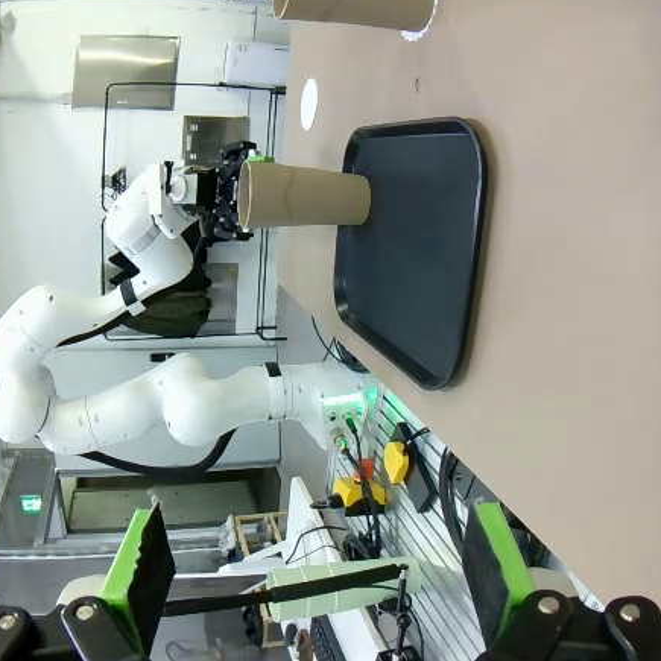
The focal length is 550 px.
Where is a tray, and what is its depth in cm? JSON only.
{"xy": [406, 266], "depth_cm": 59.2}
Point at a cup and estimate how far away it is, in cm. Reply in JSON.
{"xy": [280, 195], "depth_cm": 62.9}
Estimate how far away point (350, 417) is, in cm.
104.4
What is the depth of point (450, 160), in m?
0.486
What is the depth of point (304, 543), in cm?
122.5
